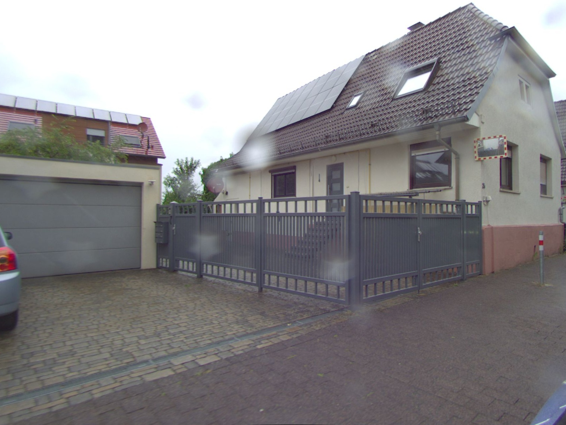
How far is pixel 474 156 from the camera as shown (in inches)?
330

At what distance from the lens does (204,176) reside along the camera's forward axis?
2615 cm

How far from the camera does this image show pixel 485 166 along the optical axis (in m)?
8.29

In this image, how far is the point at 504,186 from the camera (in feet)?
31.2

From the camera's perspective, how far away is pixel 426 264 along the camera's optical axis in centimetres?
645

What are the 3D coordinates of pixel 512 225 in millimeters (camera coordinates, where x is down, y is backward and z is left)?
(313, -9068, -6048)

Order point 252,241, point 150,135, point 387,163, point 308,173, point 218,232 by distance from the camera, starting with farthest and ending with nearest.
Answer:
point 150,135
point 308,173
point 387,163
point 218,232
point 252,241

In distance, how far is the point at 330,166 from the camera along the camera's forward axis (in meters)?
12.6

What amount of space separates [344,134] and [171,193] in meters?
12.4

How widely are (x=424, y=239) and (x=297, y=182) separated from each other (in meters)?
8.09

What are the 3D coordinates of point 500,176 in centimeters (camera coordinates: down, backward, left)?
(-90, -886, -560)

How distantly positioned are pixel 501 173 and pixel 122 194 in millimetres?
10217

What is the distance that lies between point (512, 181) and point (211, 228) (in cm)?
861

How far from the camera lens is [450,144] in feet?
27.6

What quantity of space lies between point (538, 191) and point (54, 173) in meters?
13.5

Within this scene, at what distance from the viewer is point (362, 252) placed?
528 cm

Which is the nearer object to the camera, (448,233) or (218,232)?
(448,233)

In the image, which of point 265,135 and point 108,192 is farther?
point 265,135

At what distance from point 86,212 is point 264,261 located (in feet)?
16.4

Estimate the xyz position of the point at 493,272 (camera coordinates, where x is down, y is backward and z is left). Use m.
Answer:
(1.36, -8.20, -4.99)

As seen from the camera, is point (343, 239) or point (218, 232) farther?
point (218, 232)

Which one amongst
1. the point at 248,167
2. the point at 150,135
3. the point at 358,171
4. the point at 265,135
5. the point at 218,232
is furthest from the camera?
the point at 150,135

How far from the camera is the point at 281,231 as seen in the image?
6.29m
